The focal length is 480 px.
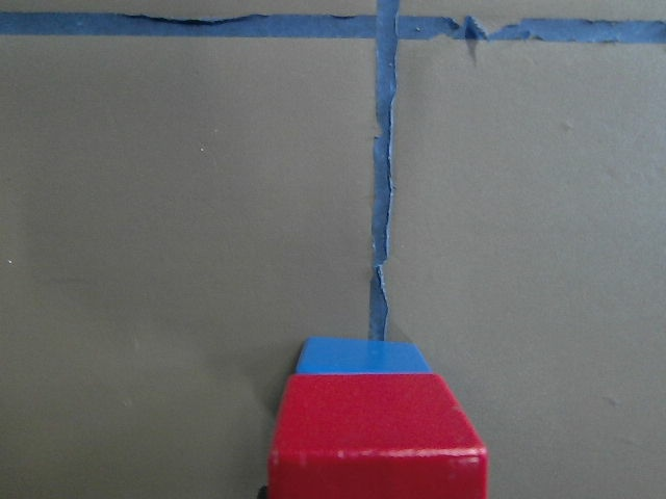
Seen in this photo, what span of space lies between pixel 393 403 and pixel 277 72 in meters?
0.148

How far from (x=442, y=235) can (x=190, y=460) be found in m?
0.156

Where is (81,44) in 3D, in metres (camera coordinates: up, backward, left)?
(0.092, -0.213, 0.111)

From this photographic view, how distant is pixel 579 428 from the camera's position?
0.731 ft

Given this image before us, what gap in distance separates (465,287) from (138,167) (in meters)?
0.156

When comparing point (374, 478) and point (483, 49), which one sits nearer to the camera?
point (374, 478)

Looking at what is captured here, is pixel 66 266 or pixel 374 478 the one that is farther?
pixel 66 266

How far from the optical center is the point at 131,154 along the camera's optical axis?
0.709 ft

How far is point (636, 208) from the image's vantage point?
0.710 feet

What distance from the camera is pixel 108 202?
0.217 m

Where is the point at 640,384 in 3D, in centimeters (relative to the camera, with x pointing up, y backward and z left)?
(-6.1, -22.1, -14.1)

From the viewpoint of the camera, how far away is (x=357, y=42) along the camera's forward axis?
21.2 cm

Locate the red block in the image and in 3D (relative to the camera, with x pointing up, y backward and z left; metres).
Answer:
(377, 436), at (-0.049, -0.129, -0.012)

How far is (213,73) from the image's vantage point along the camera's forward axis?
213mm

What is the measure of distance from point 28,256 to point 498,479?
23.9cm

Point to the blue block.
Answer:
(365,357)

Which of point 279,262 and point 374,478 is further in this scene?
point 279,262

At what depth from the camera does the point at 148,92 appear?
0.214m

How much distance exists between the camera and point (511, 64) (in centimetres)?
21.2
